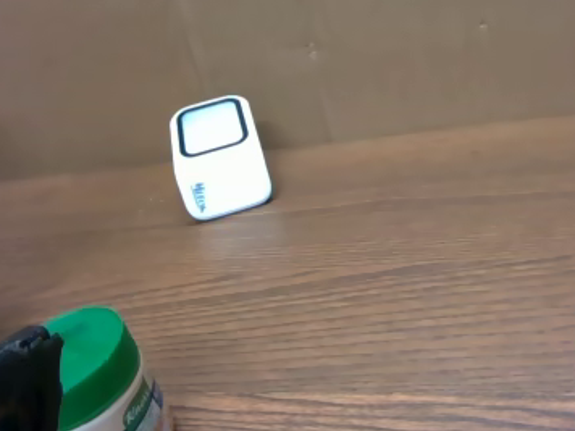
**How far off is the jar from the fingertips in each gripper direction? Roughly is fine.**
left: 4 inches / down: 6 inches / forward: 4 inches

